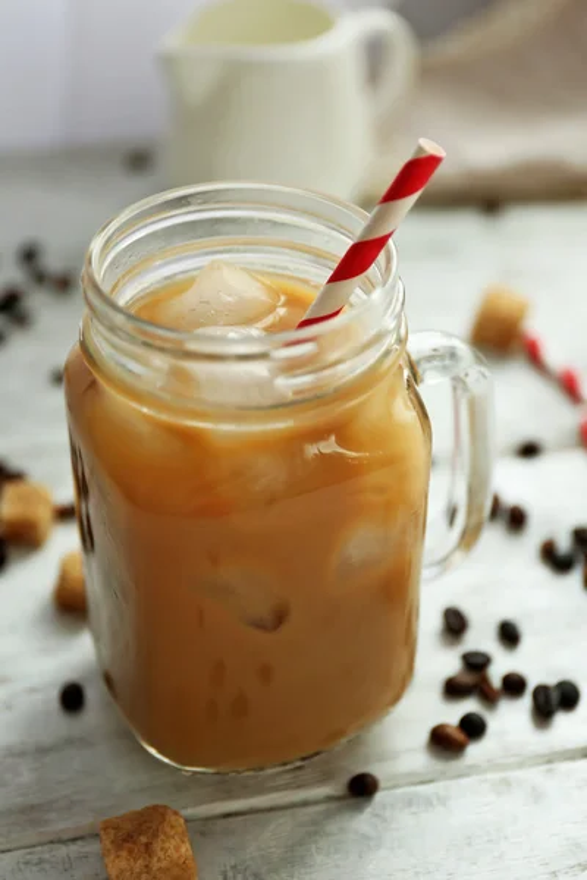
Give me a length estimate for the jar rim. I need it in inches. -> 2.7 in
Do you know how wide the red and white striped straw at (376, 232) is, in inches? -> 0.2 in
Tell me how wide the glass mason jar mug is. I need it in inches. -> 3.6 in
Can I get the width of the brown sugar cube at (499, 319), in inches? -> 0.6 in
How long would the glass mason jar mug be if I held it up to a ruler, in inches? -> 5.2 in
Who's farther from the camera here, the brown sugar cube at (499, 319) or the ice cube at (220, 299)? -> The brown sugar cube
